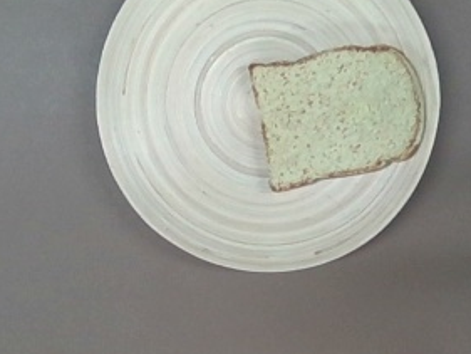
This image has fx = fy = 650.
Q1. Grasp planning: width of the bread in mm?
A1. Around 144 millimeters.

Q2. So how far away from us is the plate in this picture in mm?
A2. Around 609 millimeters.

